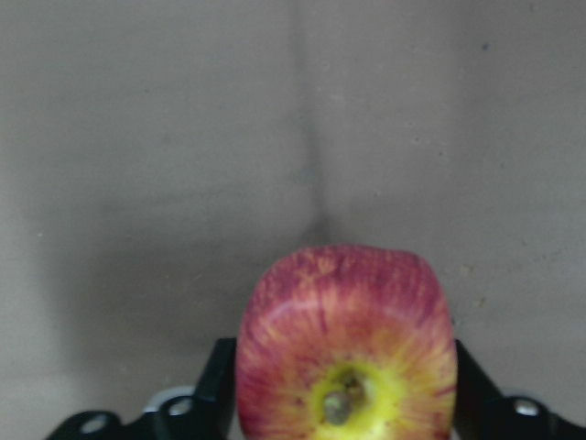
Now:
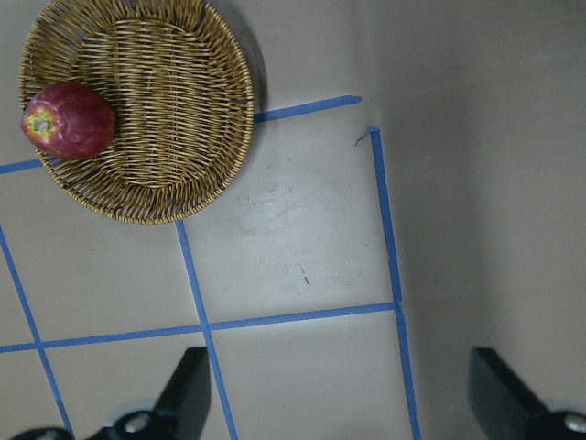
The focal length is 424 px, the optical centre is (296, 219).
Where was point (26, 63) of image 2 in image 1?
out of view
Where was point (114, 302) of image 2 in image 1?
out of view
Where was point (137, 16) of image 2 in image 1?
out of view
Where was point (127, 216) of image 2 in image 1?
out of view
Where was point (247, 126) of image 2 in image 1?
out of view
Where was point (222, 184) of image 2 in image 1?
out of view
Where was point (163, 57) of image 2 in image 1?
out of view
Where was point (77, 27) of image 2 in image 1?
out of view
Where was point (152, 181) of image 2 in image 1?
out of view
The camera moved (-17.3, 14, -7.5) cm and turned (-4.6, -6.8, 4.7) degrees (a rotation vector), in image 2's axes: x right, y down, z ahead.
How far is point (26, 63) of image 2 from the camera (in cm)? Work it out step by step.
In image 1: out of view, so can't triangulate
Estimated depth ≈ 45.8 cm
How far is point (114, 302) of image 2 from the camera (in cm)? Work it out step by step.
In image 1: out of view, so can't triangulate
Estimated depth ≈ 54.9 cm
